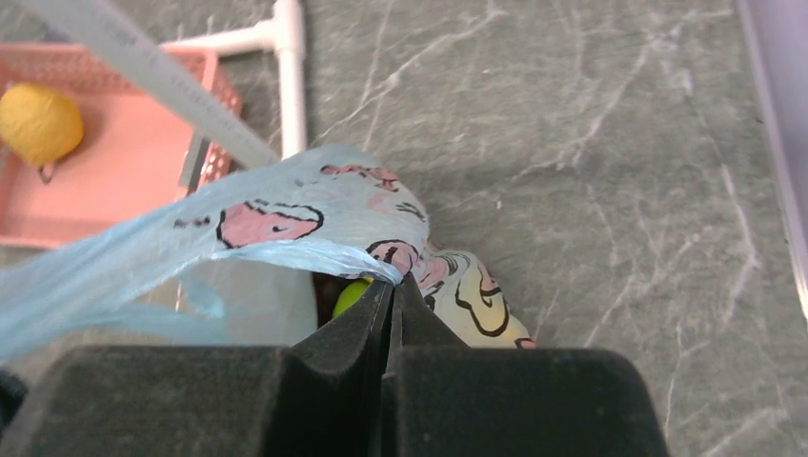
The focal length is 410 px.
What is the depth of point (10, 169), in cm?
48.0
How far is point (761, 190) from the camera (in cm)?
39.2
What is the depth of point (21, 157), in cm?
45.4
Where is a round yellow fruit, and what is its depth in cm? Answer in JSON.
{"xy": [40, 114], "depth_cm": 42.9}
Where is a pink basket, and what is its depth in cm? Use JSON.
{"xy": [116, 180], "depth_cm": 47.2}
